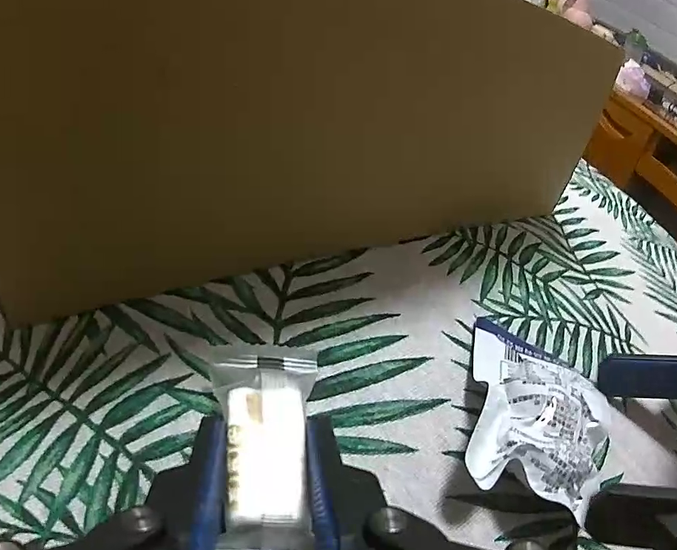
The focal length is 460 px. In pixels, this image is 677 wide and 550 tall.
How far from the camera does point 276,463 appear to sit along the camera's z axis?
0.108 meters

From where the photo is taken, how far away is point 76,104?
0.312 feet

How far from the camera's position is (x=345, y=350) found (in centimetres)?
16.1

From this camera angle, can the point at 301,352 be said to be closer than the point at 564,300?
Yes

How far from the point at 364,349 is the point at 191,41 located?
0.381 ft

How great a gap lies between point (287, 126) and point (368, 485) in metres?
0.104

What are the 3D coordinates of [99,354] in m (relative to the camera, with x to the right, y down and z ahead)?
(-0.079, 0.026, 0.135)

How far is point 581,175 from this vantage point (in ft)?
1.200

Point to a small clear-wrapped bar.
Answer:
[265,454]

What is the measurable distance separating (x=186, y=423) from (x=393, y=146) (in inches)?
4.76

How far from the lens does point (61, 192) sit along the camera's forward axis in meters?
0.110

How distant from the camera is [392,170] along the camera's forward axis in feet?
0.575

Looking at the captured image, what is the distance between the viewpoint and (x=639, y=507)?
0.088 m

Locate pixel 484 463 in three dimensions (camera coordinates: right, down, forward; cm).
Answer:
(4.5, 5.4, 12.3)

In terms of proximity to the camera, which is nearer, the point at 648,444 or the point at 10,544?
the point at 10,544

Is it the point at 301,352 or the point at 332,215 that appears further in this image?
the point at 332,215

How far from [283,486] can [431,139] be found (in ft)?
0.447

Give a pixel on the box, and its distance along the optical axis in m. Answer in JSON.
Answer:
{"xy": [258, 122], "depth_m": 0.129}

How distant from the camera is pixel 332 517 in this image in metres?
0.079
